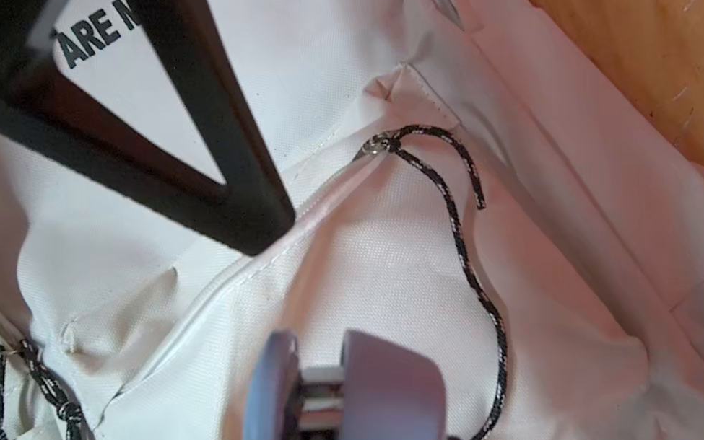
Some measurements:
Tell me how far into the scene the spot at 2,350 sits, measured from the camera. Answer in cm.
Its depth is about 22.7 centimeters.
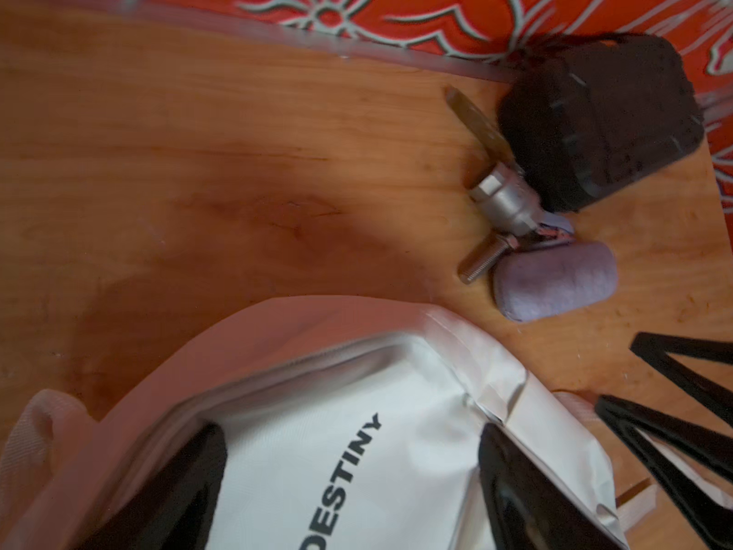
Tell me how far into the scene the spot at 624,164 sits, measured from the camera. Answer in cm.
Its depth is about 30.8 centimeters.
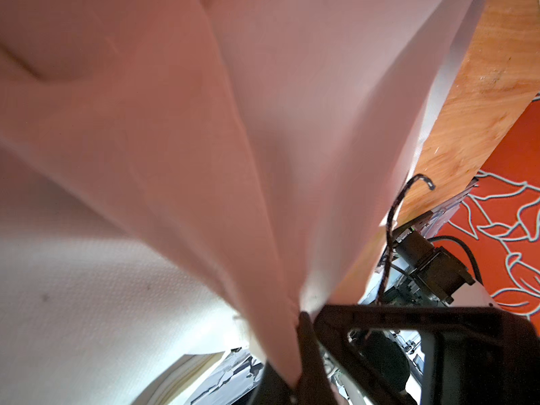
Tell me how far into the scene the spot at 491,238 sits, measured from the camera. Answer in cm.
Its depth is about 58.7 centimeters.
